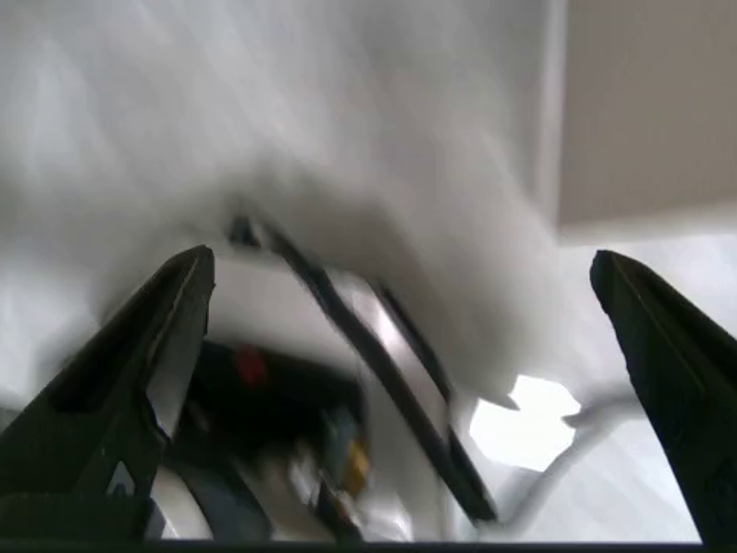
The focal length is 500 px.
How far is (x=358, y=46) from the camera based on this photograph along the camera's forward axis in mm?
773

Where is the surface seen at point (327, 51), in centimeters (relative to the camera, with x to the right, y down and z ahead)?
(-6.3, -35.0, 78.3)

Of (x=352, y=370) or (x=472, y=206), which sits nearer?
(x=352, y=370)

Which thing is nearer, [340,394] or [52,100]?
[340,394]

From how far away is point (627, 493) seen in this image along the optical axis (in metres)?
0.754

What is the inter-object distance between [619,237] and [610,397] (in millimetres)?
237

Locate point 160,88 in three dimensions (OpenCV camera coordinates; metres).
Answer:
(-0.348, -0.316, 0.844)

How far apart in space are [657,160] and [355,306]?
0.501 meters

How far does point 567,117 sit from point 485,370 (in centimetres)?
39.4

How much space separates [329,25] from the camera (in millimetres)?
779

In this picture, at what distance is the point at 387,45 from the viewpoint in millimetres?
764

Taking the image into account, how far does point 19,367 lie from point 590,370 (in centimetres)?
102.7

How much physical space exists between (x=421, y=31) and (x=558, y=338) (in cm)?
50.2

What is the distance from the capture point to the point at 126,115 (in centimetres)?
86.1

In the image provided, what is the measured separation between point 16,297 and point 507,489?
0.942 m

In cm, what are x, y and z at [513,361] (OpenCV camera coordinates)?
(22.1, 13.0, 76.8)

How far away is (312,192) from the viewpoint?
801mm

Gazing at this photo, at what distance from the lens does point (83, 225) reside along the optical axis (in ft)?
2.931

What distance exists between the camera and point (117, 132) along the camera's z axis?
0.867 metres

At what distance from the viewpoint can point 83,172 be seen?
0.889 m

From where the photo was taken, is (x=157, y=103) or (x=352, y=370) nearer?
(x=352, y=370)
